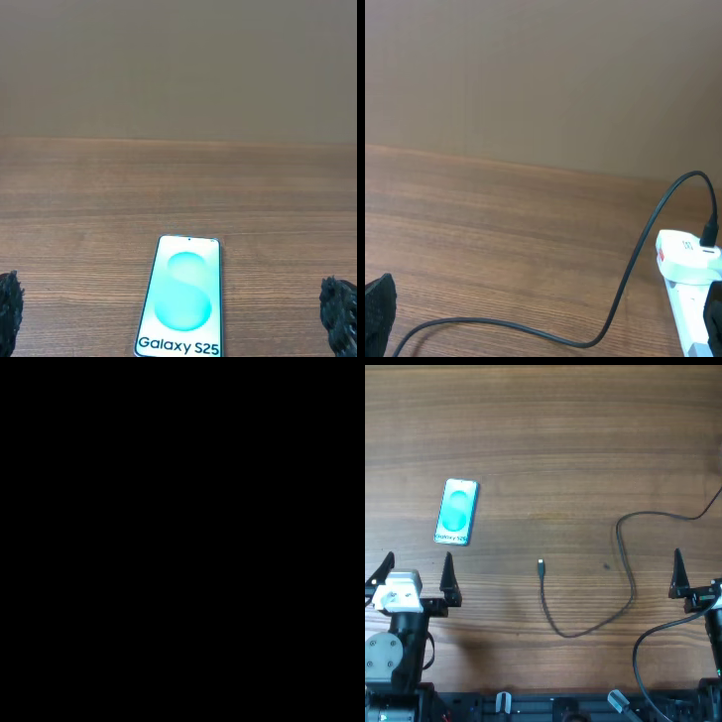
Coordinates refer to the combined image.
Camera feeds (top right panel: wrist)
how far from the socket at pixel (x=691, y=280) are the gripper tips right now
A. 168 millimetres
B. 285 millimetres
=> B.
